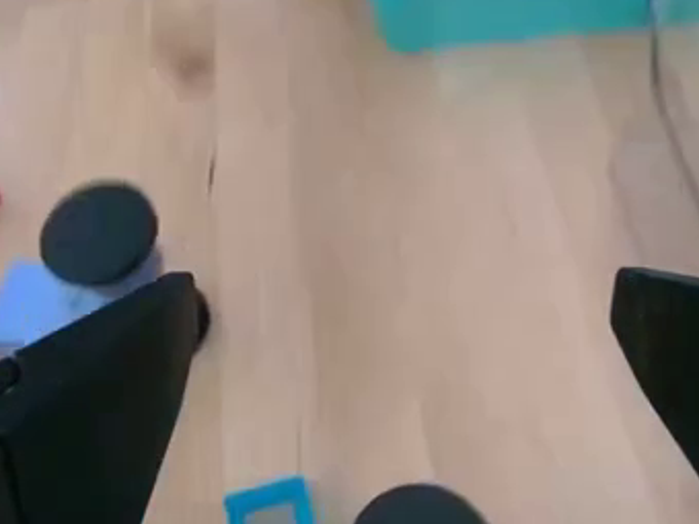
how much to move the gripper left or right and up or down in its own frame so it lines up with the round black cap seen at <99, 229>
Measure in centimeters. Left by 11.1 cm, down by 5.3 cm
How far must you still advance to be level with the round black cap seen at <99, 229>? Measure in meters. About 0.146 m
